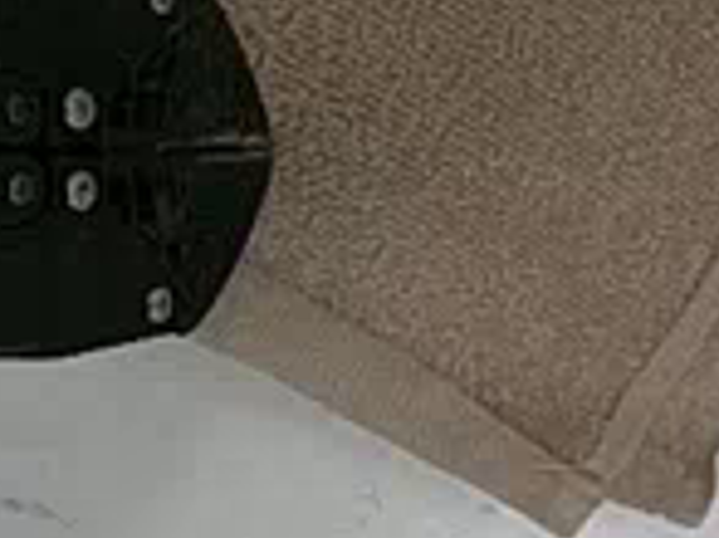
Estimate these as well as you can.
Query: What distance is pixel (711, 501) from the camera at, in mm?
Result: 247
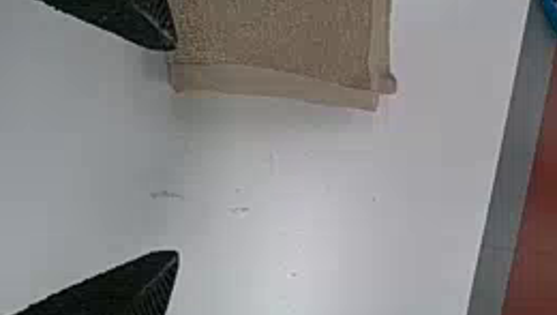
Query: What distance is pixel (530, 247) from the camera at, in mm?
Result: 1974
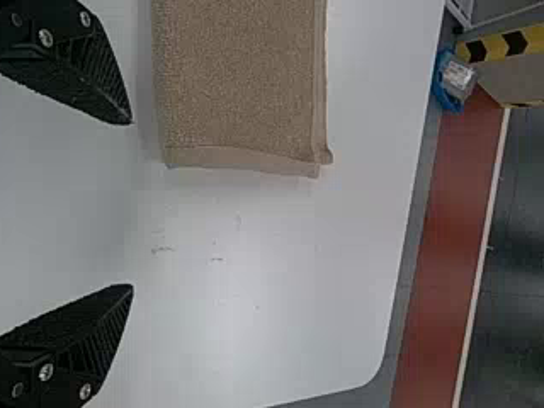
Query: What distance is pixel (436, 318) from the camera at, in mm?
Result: 2257
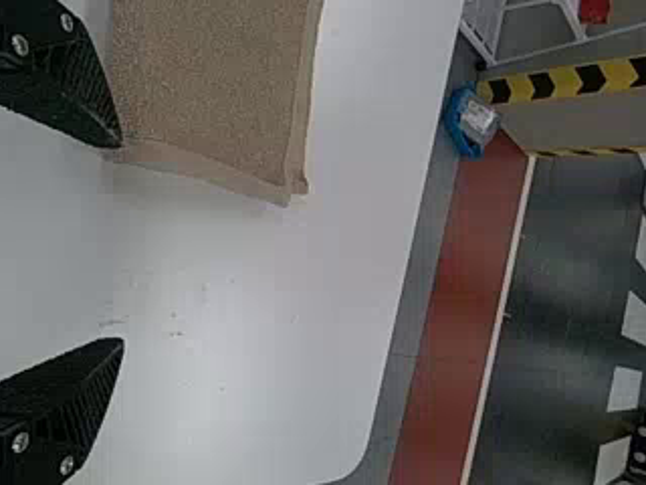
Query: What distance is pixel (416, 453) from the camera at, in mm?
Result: 2239
